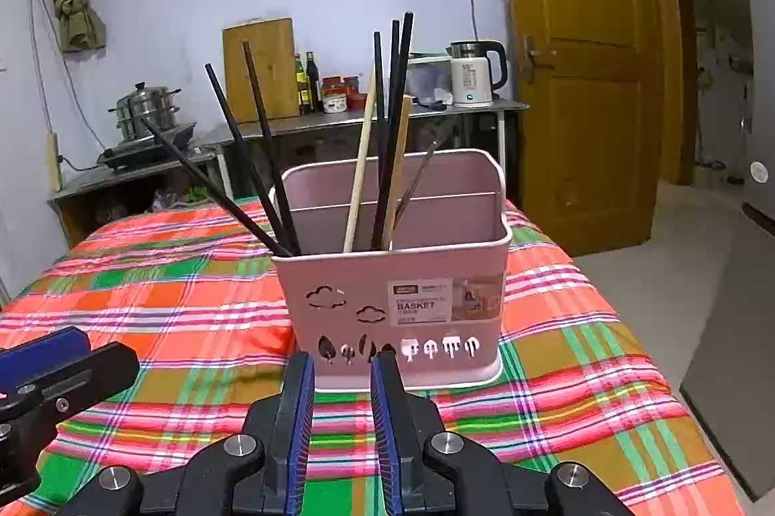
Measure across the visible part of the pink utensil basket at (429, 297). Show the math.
Physical size ≈ 13.5 cm
Opposite edges: (280, 283), (505, 263)
Apparent size = √((505 - 280)² + (283 - 263)²) = 226 px
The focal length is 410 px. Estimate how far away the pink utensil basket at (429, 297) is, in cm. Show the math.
Depth = focal length · physical size / apparent size = 410 · 13.5 / 226 = 24.5 cm
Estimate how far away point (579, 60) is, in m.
1.28
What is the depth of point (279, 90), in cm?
159.4
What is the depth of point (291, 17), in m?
1.52
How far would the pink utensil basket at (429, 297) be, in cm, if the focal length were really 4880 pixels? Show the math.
Depth = focal length · physical size / apparent size = 4880 · 13.5 / 226 = 291.5 cm
